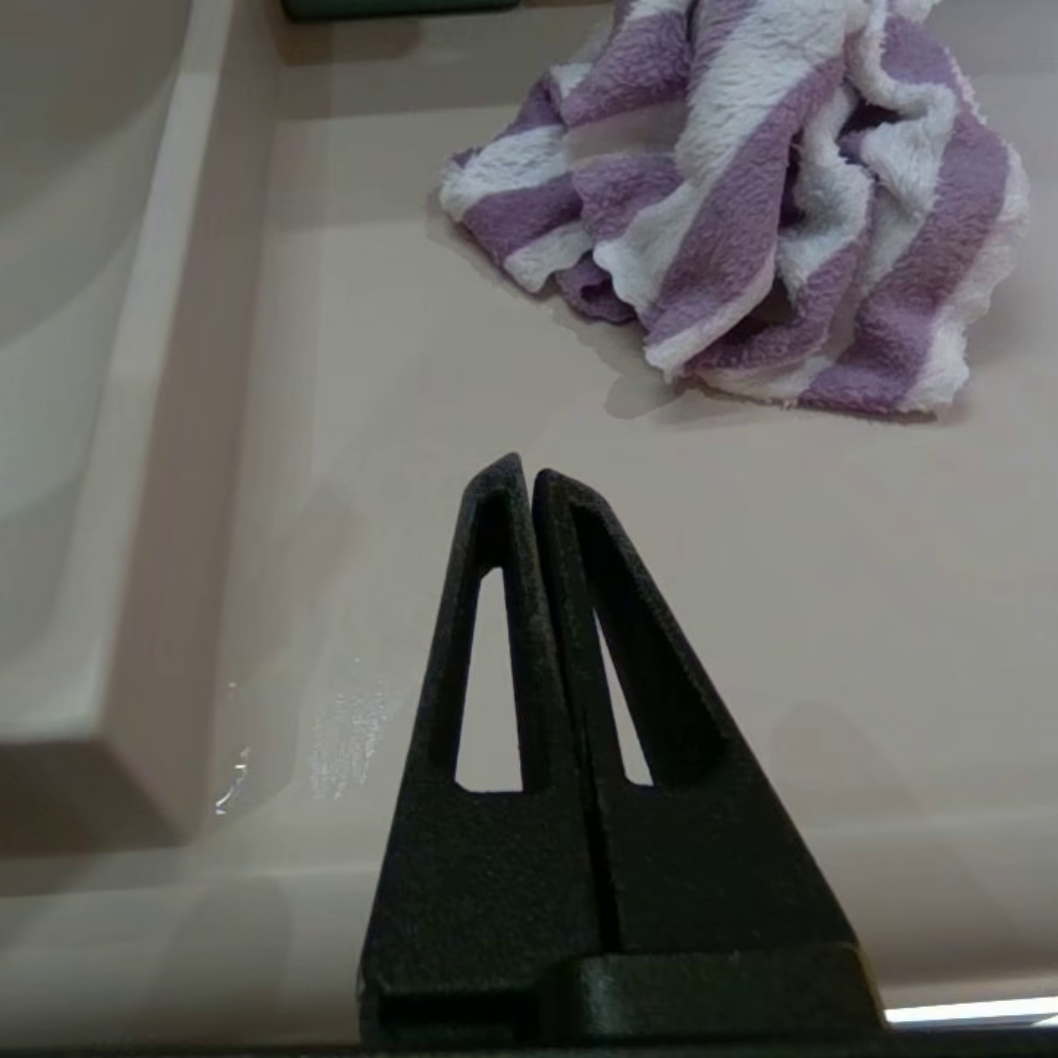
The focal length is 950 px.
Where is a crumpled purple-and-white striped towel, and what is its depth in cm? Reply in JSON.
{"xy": [761, 222], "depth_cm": 24.2}
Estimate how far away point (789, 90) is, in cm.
24.2
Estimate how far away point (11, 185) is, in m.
0.386
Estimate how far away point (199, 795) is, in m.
0.221
